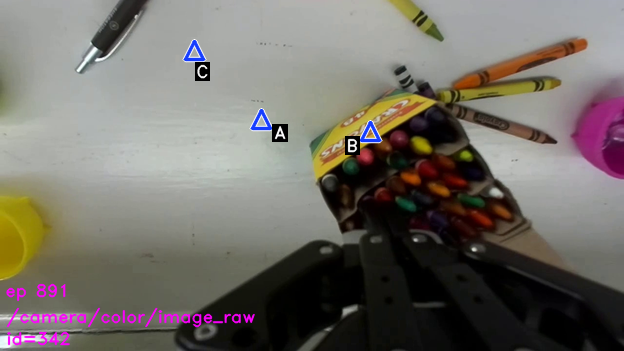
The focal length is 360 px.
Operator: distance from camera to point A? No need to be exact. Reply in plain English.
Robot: Point A lies at roughly 26 centimetres from the camera.
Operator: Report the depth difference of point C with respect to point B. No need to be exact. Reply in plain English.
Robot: Along the optical axis, point C is offset behind point B by 5 centimetres.
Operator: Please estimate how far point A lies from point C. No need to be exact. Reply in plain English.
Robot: The direct distance between point A and point C works out to 6 centimetres.
